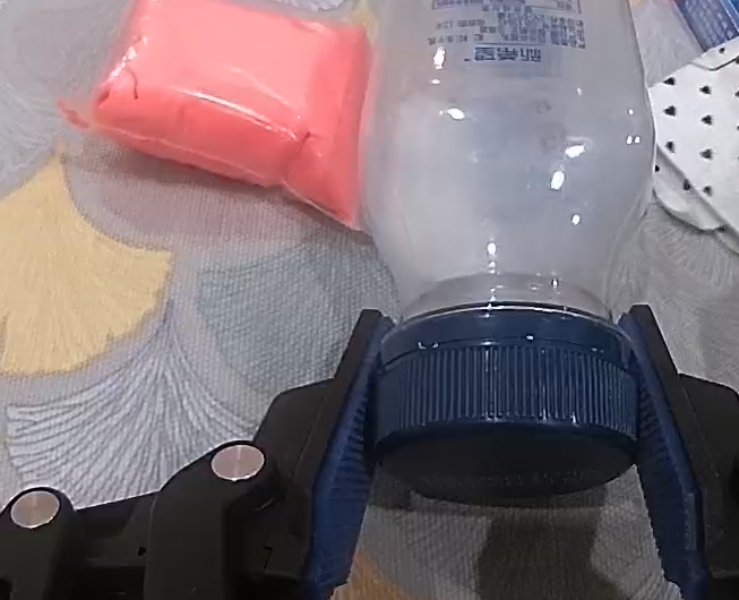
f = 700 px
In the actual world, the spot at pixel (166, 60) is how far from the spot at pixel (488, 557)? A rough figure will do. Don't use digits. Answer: One hundred ten millimetres.
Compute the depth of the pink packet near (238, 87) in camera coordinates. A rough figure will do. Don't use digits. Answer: One hundred twenty-seven millimetres.
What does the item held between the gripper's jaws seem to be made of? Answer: It seems to be made of plastic.
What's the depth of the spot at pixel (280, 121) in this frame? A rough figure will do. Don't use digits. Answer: One hundred twenty-eight millimetres.
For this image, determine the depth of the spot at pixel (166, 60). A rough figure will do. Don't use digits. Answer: One hundred twenty-seven millimetres.
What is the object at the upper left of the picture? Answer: It is a soft-looking pink packet in a clear, shiny wrapper.
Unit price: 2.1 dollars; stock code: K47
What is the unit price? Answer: The unit price is 2.1 dollars.
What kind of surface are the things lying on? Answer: They are lying on a fabric-like surface with a pattern of fan-shaped leaves.
